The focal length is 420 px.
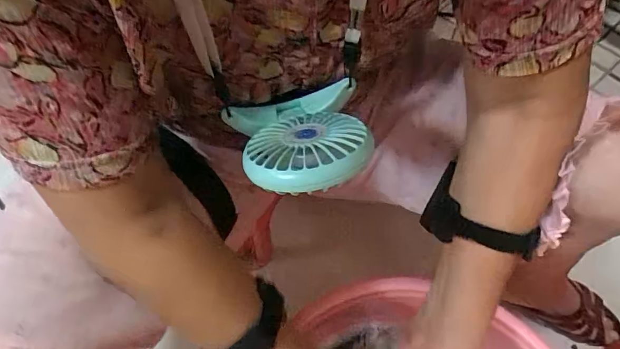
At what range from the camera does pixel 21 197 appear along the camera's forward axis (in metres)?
0.303

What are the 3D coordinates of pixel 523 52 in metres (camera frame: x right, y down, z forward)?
(0.132, -0.075, 0.259)

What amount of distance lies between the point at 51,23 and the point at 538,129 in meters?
0.293

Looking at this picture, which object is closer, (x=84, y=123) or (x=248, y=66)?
(x=84, y=123)

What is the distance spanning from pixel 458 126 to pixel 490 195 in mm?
90

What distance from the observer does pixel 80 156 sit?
222mm

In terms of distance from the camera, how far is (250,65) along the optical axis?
0.271m

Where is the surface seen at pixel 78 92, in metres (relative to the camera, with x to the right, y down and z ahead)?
(-0.112, -0.040, 0.202)

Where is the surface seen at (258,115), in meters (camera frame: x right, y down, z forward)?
(-0.037, -0.042, 0.299)

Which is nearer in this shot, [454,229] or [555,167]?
[555,167]

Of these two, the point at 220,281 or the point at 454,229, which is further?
the point at 454,229

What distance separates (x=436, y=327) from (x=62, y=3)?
0.315 m

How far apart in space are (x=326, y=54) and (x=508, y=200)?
0.550 ft

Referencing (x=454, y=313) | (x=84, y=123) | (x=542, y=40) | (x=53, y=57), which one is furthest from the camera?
(x=454, y=313)

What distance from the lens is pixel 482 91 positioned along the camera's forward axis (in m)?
0.316

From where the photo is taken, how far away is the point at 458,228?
32.7 centimetres

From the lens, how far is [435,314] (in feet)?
1.074

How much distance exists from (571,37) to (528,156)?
0.083m

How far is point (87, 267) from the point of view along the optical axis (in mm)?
275

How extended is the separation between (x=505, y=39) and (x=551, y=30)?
0.082ft

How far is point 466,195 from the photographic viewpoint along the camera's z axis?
1.064 ft

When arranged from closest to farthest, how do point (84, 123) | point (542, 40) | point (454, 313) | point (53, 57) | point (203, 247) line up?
point (53, 57), point (84, 123), point (542, 40), point (203, 247), point (454, 313)

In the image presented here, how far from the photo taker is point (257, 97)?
295 mm
